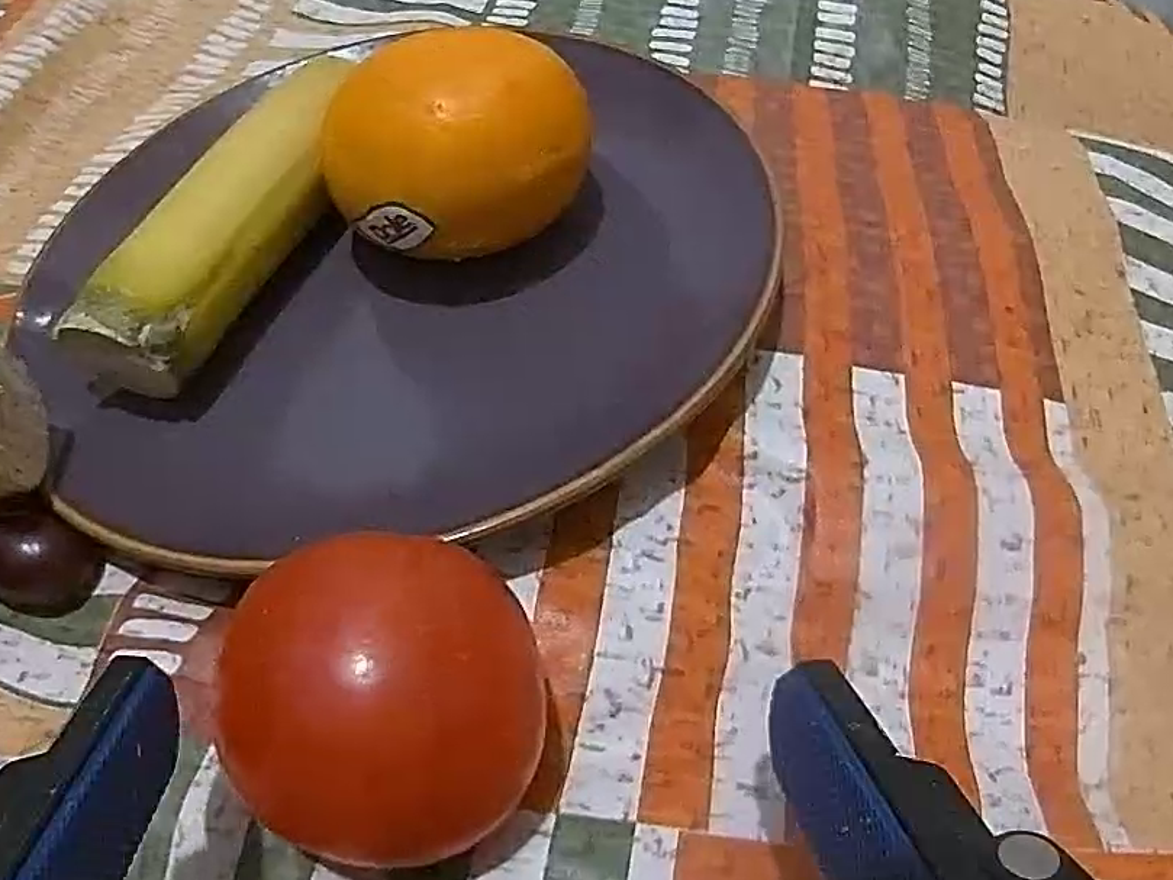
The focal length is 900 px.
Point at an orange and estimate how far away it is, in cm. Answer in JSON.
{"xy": [458, 137], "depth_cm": 17.7}
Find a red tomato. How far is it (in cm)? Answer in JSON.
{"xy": [377, 660], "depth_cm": 10.4}
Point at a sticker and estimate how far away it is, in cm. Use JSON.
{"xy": [393, 228], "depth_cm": 18.7}
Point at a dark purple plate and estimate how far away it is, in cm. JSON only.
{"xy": [386, 392], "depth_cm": 18.8}
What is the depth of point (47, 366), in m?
0.202
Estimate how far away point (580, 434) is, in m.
0.160
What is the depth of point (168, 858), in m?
0.124
